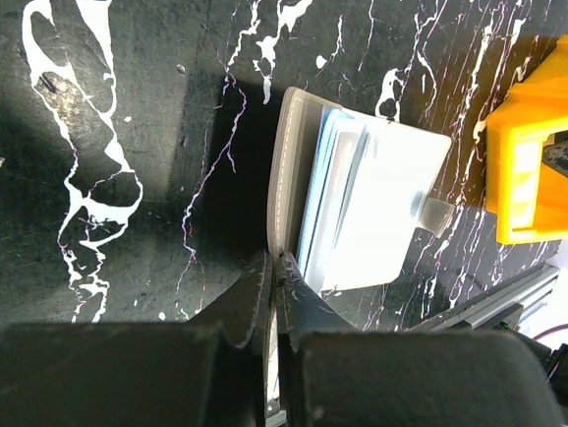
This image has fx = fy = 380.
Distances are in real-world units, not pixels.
> Pixel <254, 179> to pixel <407, 181>, how far?
8.5 centimeters
> Estimate how far from the lens pixel <397, 325> is.
32.2 centimeters
> closer one? pixel <53, 241> / pixel <336, 26>
Pixel <53, 241>
> Of pixel <407, 181> and pixel <335, 36>, which is a longer way from the camera?
Pixel <407, 181>
> Camera distance of pixel <254, 179>?
17.2 centimeters
> How far is pixel <435, 123> from where the picture was taken?
25.8 centimeters
> Next, the distance between pixel <336, 26> and pixel <335, 36>.
0.5 centimeters
